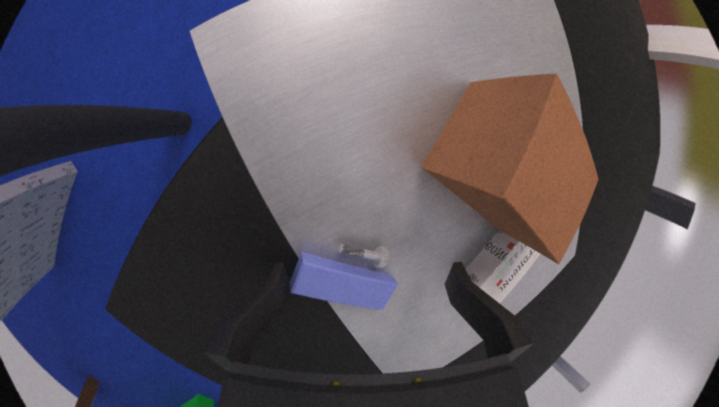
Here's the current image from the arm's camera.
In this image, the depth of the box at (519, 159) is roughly 89 mm.
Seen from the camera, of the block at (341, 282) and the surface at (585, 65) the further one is the surface at (585, 65).
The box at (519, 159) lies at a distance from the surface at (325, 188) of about 105 mm.
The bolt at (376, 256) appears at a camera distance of 155 mm.
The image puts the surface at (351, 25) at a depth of 116 mm.
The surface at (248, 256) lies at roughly 142 mm from the camera.
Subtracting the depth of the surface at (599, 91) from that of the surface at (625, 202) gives 157 mm.
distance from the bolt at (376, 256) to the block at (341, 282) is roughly 28 mm
